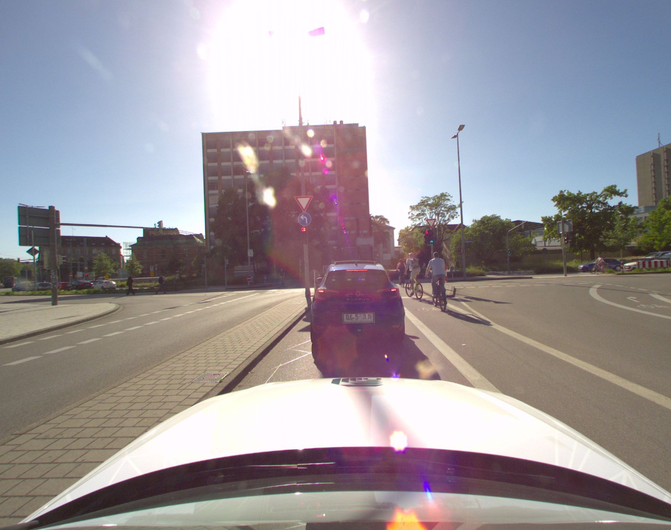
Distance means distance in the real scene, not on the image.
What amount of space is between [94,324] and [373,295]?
32.2ft

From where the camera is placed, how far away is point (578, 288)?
1353 cm

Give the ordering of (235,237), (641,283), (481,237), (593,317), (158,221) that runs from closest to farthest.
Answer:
(593,317) → (641,283) → (158,221) → (481,237) → (235,237)

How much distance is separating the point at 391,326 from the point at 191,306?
38.0ft

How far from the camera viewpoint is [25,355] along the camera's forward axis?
258 inches

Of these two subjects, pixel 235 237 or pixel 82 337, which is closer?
pixel 82 337

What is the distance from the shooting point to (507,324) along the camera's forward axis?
23.4 ft

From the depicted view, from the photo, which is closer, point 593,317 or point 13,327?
point 593,317

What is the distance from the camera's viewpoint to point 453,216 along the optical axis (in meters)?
63.3

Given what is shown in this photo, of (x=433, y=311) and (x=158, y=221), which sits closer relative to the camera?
(x=433, y=311)

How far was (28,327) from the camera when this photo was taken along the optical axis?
10.2 meters

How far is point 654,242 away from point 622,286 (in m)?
46.4

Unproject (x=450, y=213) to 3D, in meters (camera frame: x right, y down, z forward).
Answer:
(26.13, -11.54, 67.58)

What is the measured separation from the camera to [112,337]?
25.7 feet

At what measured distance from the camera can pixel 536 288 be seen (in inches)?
567

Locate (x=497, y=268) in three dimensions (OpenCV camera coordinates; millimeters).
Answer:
(23812, 513, 43452)

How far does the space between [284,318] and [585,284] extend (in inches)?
596

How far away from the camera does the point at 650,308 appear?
27.8 ft

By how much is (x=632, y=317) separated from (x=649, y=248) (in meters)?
65.1

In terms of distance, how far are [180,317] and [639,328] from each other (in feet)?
41.3

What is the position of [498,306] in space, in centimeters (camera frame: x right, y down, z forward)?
(545, 136, 992)

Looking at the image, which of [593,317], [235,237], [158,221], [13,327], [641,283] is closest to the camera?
[593,317]

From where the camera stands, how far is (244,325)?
7.39 meters
